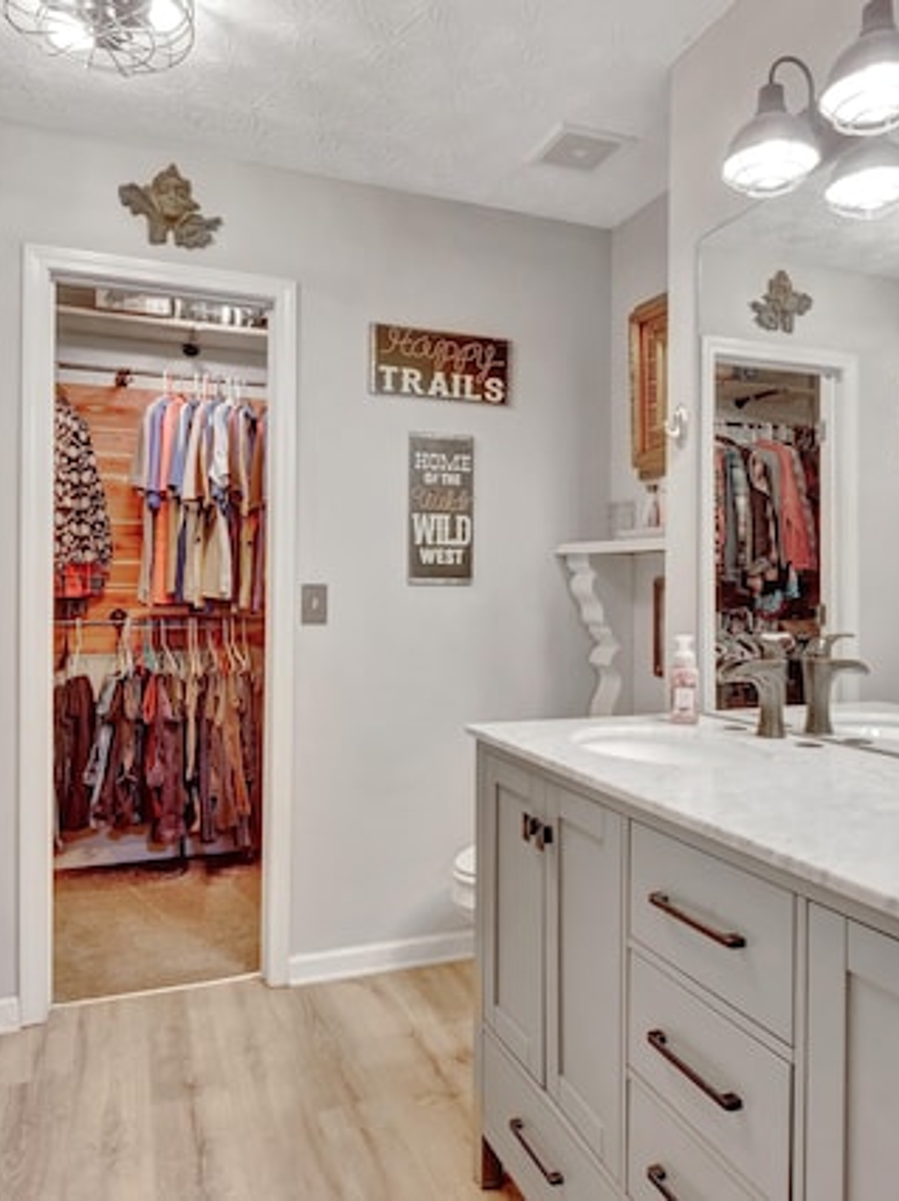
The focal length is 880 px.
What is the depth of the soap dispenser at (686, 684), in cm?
205.9
